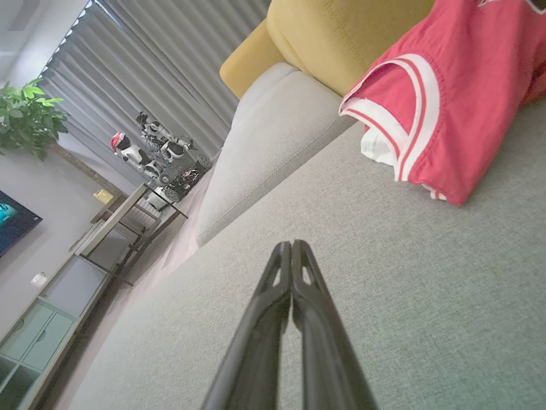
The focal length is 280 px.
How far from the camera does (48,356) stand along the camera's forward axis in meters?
1.86

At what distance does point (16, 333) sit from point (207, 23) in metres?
3.45

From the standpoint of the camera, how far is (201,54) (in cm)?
352.5

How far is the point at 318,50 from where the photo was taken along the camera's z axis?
727mm

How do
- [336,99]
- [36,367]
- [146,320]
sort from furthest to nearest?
[36,367] > [336,99] > [146,320]

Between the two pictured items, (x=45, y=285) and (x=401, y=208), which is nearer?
(x=401, y=208)

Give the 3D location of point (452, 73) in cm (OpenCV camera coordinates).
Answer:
(14.0, -10.3, 21.5)

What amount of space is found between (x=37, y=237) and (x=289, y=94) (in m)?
2.78

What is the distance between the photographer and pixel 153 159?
379.3cm

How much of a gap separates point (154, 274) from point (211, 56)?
2.71m

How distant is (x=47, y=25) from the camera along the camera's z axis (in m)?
3.27

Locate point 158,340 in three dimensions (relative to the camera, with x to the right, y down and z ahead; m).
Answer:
(-0.161, 0.191, 0.388)

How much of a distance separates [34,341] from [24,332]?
0.09m

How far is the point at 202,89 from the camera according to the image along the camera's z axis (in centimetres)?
369.8

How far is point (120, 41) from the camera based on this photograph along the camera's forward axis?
341.9 cm

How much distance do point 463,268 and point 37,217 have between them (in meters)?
3.44

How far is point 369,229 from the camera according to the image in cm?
24.3

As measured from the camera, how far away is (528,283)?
5.51 inches

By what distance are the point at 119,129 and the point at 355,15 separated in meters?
4.03

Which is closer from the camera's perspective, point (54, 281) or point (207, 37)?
point (54, 281)

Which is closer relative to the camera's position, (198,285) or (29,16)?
(198,285)

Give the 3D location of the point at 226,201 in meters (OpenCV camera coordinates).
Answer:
(-0.125, -0.007, 0.762)

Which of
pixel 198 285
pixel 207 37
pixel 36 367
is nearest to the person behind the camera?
pixel 198 285
